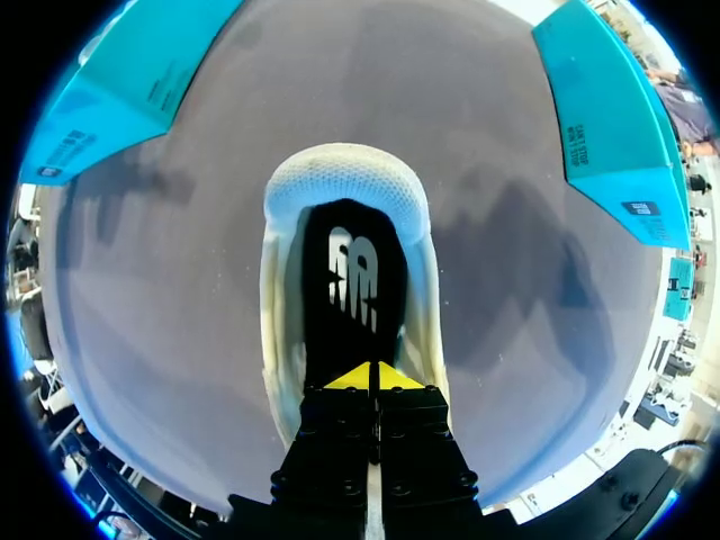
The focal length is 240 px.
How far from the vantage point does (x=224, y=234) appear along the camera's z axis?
0.495ft

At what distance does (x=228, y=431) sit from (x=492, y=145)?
384 millimetres

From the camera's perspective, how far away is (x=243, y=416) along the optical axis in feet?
0.58

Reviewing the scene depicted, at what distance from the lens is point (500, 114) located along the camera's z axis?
16.4 cm

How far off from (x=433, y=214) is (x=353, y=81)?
0.13 metres

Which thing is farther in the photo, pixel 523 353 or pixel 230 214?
pixel 523 353

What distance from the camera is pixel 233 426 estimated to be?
17.6 cm

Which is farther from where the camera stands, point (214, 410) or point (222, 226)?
point (214, 410)

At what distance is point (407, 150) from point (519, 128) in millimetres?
129

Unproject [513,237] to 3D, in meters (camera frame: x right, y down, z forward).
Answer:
(0.123, -0.035, 0.184)

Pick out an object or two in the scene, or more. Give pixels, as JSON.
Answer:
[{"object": "dark insole", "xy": [350, 281]}]

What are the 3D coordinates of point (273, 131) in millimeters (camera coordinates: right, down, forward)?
(-77, -111, 143)

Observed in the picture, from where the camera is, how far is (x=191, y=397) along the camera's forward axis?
0.17 meters

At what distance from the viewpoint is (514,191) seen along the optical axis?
178mm

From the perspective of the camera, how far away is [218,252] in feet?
0.50

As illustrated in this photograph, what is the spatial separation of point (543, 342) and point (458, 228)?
0.17 metres

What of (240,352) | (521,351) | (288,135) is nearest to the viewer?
(288,135)

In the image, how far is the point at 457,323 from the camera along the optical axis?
0.19m
